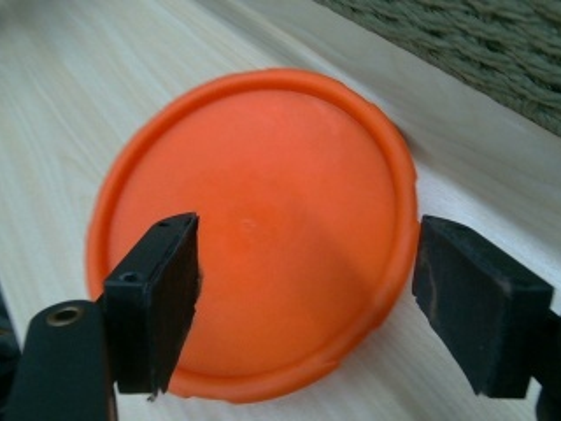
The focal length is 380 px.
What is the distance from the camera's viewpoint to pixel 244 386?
13.2 cm

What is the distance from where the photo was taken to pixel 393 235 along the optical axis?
0.452 ft

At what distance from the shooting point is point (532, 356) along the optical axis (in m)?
0.07

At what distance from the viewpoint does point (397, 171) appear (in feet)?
0.48

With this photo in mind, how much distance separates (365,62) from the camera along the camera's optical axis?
0.20 meters

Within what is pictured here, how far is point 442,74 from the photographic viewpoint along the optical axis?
0.600 ft

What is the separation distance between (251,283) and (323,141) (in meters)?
0.07

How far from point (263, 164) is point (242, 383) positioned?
3.81 inches

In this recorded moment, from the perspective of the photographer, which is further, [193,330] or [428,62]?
[428,62]

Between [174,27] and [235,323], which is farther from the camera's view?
[174,27]

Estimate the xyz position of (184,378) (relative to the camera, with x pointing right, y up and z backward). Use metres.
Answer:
(-0.036, -0.062, -0.141)

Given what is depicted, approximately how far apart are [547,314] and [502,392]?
0.02 meters

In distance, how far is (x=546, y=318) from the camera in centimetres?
6.9

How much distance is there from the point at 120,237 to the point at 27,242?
0.08m

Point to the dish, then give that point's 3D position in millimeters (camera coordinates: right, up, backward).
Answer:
(258, 218), at (-10, -4, -176)

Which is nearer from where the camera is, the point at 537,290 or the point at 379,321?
the point at 537,290

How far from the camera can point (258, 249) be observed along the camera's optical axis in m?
0.17

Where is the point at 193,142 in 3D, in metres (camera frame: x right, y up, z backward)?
(-0.045, 0.035, -0.197)
